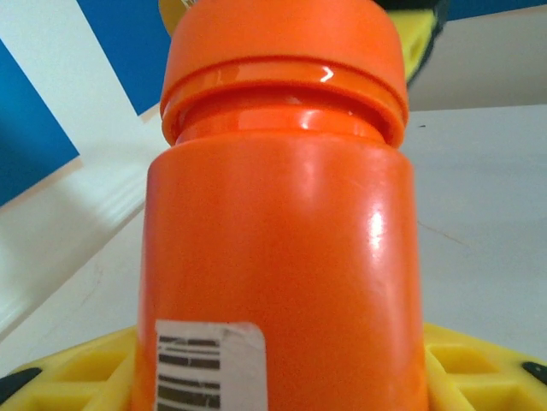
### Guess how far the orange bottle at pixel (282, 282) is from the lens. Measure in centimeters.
about 5.0 cm

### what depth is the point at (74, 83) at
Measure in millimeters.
about 488 mm

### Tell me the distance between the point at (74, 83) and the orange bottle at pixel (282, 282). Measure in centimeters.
about 56.0 cm

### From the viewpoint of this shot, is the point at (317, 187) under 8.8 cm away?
yes

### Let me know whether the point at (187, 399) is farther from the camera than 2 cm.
yes

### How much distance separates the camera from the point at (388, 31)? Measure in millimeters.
about 65 mm

